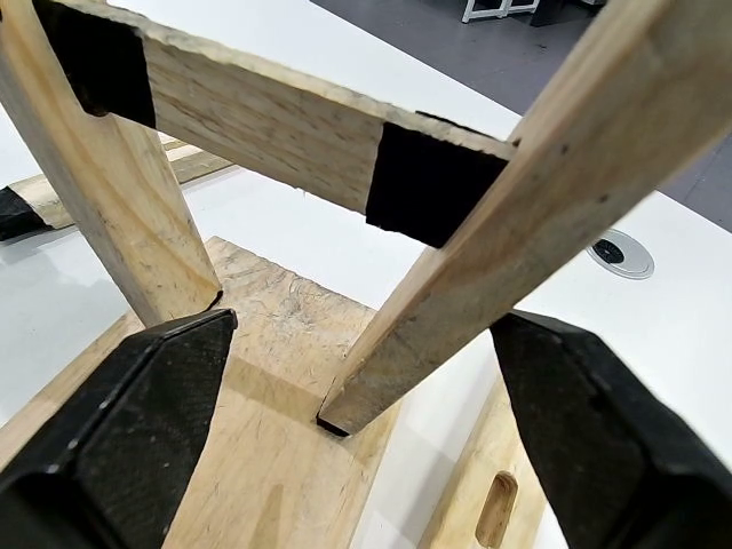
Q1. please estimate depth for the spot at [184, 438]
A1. I'd estimate 0.074 metres.

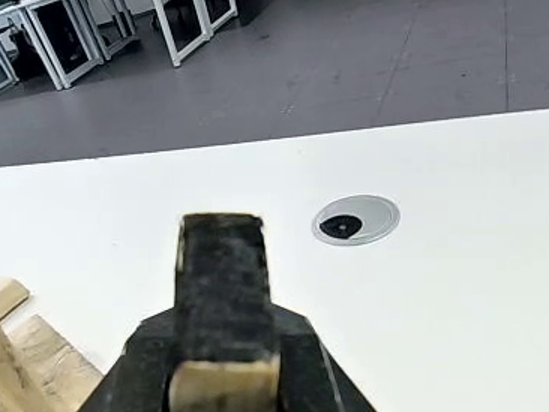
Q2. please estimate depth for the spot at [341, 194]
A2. I'd estimate 0.365 metres.

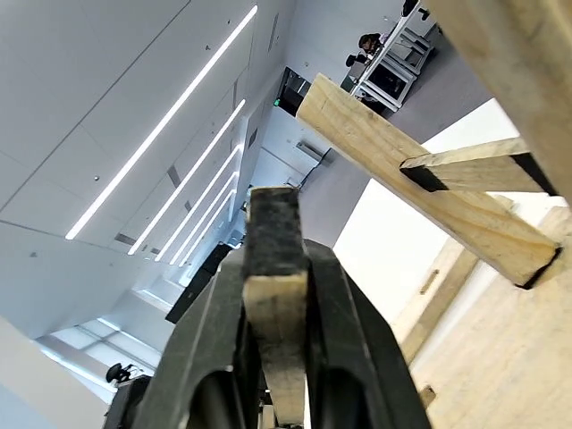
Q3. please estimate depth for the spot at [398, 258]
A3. I'd estimate 0.444 metres.

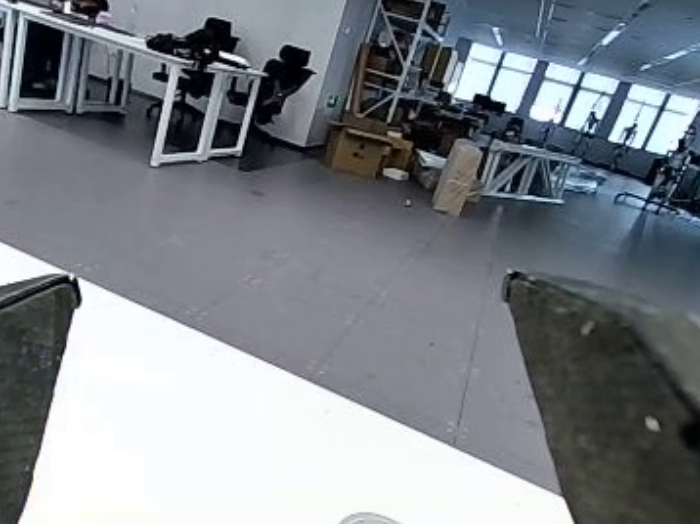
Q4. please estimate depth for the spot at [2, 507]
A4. I'd estimate 0.076 metres.

